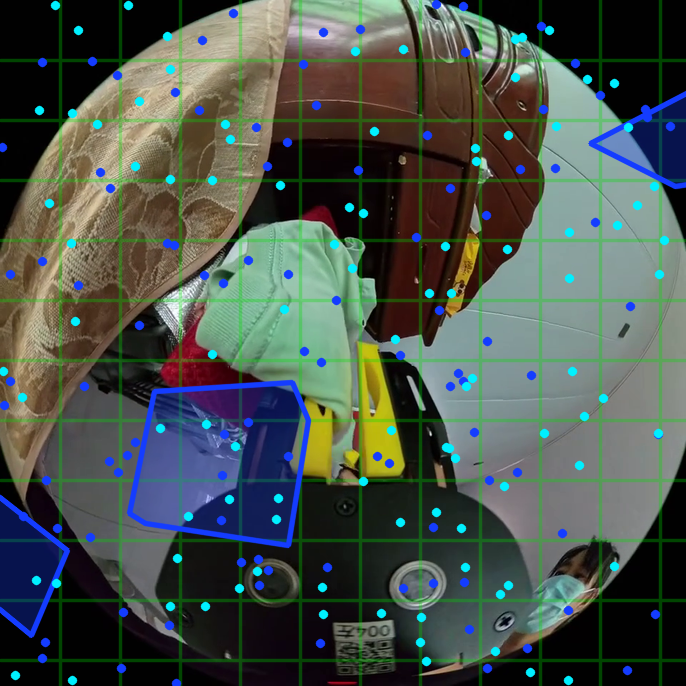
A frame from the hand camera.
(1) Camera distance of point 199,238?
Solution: It's about 18.7 cm away.
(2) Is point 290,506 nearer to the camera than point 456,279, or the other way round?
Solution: point 290,506
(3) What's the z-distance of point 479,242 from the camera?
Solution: About 35.6 cm from the camera.
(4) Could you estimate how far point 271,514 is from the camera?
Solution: I'd estimate 4.2 cm.
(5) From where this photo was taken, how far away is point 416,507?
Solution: Somewhere near 4.5 cm.
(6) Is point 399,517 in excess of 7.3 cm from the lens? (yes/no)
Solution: no
